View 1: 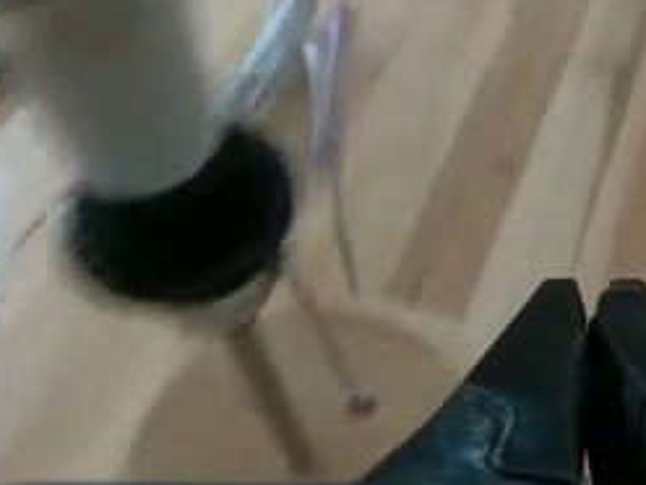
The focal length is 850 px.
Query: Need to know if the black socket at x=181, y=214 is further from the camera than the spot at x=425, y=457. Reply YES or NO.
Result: YES
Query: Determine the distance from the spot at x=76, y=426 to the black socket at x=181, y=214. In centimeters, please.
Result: approximately 21 centimeters
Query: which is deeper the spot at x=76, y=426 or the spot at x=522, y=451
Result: the spot at x=76, y=426
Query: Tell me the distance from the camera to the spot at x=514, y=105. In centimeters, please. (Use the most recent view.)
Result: approximately 48 centimeters
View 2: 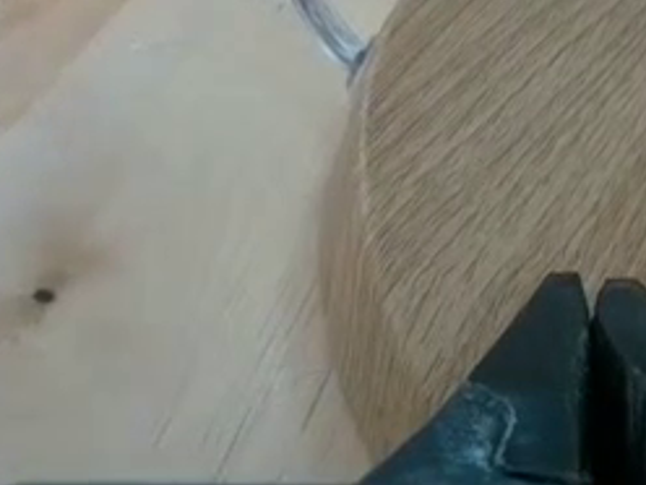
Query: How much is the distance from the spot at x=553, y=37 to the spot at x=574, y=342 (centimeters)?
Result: approximately 7 centimeters
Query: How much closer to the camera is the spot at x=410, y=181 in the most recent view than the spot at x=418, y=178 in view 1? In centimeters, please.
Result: 34 centimeters
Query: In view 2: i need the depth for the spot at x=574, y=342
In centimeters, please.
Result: approximately 8 centimeters
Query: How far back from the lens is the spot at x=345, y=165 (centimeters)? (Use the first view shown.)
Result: approximately 47 centimeters
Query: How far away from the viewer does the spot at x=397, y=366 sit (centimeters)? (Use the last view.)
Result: approximately 11 centimeters
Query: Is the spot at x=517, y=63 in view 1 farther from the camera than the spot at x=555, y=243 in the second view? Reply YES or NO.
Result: YES
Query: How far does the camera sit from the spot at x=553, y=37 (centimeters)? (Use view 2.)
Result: approximately 14 centimeters
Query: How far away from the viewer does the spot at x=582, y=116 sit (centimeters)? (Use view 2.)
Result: approximately 13 centimeters
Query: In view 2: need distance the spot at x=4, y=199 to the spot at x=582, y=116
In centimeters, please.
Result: approximately 9 centimeters
